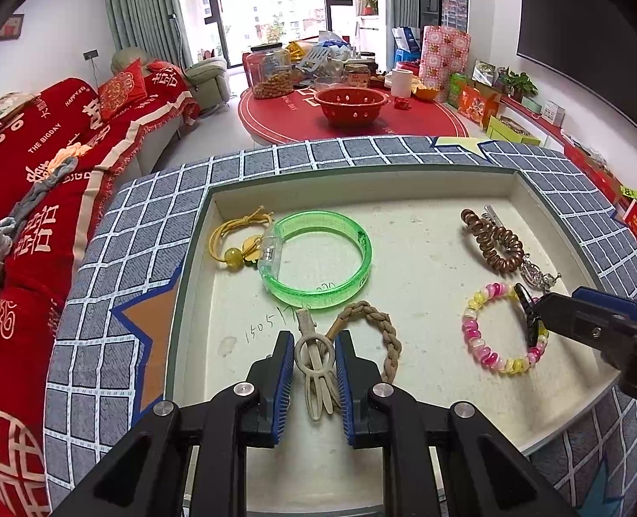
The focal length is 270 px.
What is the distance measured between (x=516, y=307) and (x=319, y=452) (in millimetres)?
158

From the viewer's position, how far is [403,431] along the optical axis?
58 millimetres

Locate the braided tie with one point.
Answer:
(389, 332)

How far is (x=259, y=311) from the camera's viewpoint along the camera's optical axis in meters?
0.161

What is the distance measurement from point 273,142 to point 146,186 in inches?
14.32

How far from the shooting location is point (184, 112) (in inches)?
64.05

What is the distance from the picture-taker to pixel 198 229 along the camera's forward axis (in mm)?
170

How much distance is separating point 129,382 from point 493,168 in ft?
1.137

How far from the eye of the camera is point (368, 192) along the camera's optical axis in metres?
0.212

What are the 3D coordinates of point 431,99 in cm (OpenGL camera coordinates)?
(39.5, 56.1, -74.9)

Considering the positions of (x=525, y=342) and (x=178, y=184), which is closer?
(x=525, y=342)

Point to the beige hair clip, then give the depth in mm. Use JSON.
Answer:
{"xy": [317, 364], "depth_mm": 127}

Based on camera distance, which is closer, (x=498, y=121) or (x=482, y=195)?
(x=482, y=195)

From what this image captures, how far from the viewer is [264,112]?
2.362 ft

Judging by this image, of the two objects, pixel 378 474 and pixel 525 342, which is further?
pixel 525 342

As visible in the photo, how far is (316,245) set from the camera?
191 mm

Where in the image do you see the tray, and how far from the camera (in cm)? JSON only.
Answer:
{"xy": [420, 183], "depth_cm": 21.0}

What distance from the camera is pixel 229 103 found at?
7.205ft

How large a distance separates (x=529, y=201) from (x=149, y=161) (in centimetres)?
154.5

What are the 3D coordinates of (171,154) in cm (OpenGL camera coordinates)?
(-103.8, 75.7, -158.5)
